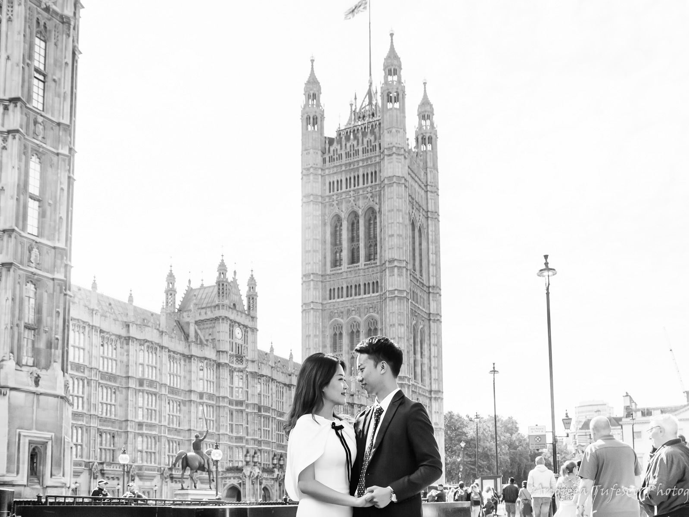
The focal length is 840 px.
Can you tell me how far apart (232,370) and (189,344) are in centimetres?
536

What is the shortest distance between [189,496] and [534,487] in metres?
10.2

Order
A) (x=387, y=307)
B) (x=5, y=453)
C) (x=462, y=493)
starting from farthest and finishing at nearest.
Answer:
(x=387, y=307) → (x=462, y=493) → (x=5, y=453)

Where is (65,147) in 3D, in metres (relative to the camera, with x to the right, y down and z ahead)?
(-7.08, -2.82, 21.36)

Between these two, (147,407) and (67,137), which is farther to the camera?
(147,407)

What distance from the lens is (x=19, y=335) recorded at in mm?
19301

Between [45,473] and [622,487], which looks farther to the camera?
[45,473]

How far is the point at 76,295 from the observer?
46.2 meters

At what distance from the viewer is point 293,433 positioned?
4567 mm

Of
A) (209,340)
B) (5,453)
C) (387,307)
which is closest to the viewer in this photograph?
(5,453)

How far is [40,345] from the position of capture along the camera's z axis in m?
19.9

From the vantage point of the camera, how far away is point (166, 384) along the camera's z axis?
50.6 metres

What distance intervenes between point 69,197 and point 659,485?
17.8m

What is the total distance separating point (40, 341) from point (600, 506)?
15.4 m

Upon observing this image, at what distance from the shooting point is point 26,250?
19.9m

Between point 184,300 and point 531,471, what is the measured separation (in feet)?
164

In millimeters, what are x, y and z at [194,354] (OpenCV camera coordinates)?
(-9663, 6191, 54275)

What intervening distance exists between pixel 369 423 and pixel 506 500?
18507 millimetres

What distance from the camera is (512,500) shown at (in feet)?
71.9

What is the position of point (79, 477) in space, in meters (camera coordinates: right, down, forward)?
(-13.44, 11.11, 42.71)

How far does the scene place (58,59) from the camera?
70.4 ft

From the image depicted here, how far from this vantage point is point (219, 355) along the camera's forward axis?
188ft

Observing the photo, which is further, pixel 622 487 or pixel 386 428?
pixel 622 487
